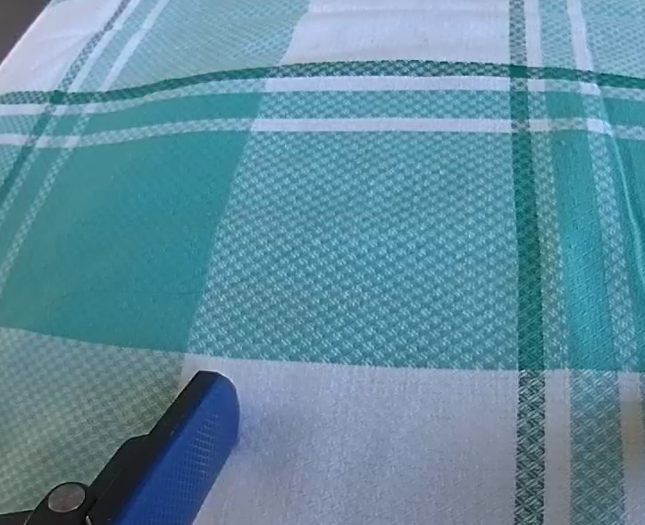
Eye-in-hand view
Q: Between the surface at column 554, row 460 and the surface at column 457, row 144, how far is it? (Unit: cm) Format: JSON
A: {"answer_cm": 8.8}
Q: What margin of depth does the surface at column 486, row 0 have over the surface at column 554, row 460? (Unit: cm) Format: JSON
A: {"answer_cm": 8.3}
Q: Can you tell how far the surface at column 169, row 458 is from the camera? (Unit: cm) Format: JSON
A: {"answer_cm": 9.1}
Q: How far off is the surface at column 103, row 67 from whoever took this picture? (Unit: cm) Format: JSON
A: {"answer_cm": 20.7}
Q: What's the depth of the surface at column 457, row 144 in this frame? (Unit: cm) Format: JSON
A: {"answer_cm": 14.7}
